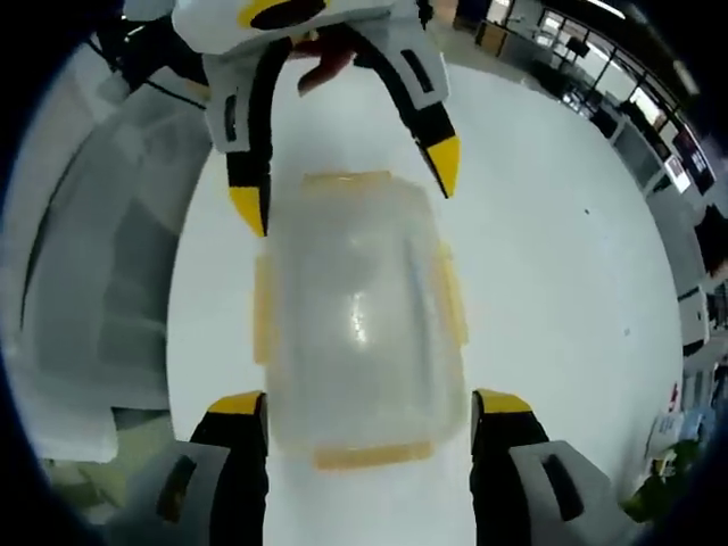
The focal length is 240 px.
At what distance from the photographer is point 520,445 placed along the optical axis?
1.98 inches

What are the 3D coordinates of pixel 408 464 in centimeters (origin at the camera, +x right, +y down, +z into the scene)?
(3.5, 15.9, 15.9)

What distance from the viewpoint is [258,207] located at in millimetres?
139

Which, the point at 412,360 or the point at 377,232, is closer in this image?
the point at 412,360

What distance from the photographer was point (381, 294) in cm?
20.7

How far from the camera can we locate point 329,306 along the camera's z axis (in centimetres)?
20.2

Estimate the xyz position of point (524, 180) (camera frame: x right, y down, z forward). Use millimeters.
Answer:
(226, -142, 271)

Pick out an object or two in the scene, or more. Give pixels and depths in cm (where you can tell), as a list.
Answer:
- container (358, 319): 19.9 cm
- chair (102, 262)

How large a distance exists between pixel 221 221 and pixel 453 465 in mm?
339

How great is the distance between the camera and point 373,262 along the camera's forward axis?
216 mm

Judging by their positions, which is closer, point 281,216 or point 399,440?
point 399,440

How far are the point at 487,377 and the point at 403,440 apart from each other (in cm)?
9.3

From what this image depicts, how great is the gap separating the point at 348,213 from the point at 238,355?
0.559 ft

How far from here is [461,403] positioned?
179 millimetres

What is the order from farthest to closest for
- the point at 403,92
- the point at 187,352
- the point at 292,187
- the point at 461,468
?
1. the point at 292,187
2. the point at 187,352
3. the point at 461,468
4. the point at 403,92

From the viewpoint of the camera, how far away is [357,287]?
20.8cm

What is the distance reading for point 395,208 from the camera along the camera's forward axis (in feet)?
0.78

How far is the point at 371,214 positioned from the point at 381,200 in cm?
2.1
